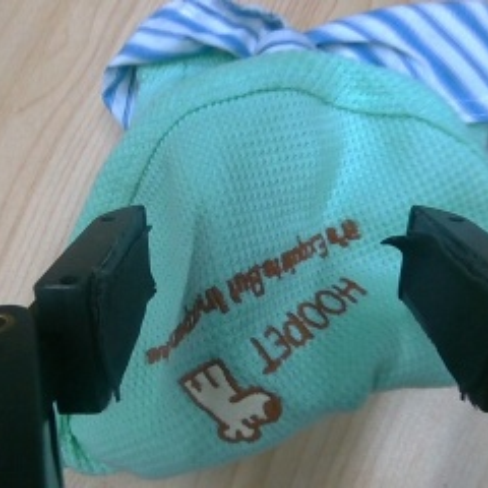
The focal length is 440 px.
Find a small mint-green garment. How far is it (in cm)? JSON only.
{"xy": [285, 147], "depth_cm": 12.5}
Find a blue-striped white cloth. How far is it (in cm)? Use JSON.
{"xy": [442, 43], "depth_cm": 13.6}
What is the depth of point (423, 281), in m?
0.10
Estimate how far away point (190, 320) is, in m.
0.11
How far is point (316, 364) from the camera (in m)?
0.11
